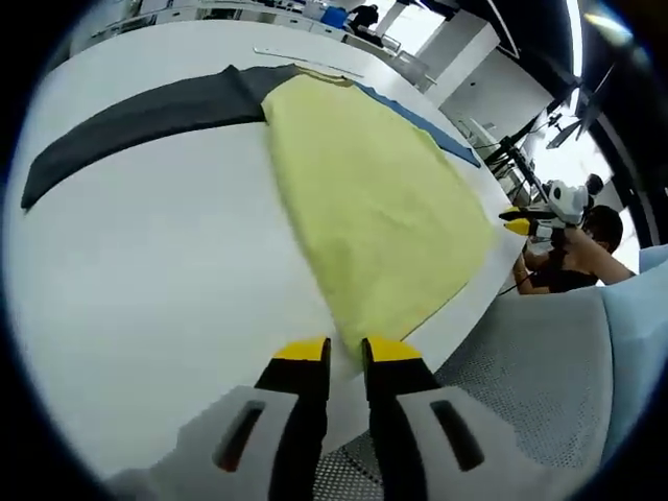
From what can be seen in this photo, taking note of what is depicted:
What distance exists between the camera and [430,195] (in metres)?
0.269

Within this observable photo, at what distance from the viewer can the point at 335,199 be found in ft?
0.588

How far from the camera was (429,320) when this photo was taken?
0.555 feet

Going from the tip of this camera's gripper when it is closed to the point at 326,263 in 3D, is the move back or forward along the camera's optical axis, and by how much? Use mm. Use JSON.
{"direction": "forward", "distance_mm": 24}

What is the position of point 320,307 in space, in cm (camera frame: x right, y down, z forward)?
(-1.5, 3.9, 13.2)

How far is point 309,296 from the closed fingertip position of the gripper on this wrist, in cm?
2.7

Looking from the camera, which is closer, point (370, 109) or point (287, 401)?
point (287, 401)

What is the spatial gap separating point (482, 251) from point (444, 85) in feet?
14.982

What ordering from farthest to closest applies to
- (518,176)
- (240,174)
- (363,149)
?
(518,176) → (363,149) → (240,174)

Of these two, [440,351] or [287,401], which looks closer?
[287,401]

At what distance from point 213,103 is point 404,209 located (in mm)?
238

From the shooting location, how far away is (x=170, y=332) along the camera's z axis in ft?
0.269

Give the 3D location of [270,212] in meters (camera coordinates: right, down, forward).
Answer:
(-0.052, -0.022, 0.147)

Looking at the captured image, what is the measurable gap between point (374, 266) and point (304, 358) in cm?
9.5

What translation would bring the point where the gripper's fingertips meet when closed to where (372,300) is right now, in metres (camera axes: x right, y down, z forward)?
(0.022, -0.011, 0.027)

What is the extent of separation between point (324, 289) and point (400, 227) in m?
0.103

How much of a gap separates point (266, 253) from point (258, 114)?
15.7 cm

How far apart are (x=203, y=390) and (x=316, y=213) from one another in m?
0.141

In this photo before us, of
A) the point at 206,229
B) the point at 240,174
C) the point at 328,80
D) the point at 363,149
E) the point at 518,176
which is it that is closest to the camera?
the point at 206,229

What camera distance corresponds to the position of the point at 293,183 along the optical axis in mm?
165

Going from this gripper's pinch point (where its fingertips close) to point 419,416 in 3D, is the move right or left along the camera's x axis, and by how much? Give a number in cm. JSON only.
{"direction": "right", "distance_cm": 2.5}

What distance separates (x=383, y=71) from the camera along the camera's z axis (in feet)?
2.128

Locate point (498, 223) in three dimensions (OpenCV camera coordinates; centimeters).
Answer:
(32.6, -4.2, 38.4)

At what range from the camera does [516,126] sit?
298.8 cm

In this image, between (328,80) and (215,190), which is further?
(328,80)

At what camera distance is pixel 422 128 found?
41.2 cm

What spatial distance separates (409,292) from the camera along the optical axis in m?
0.172
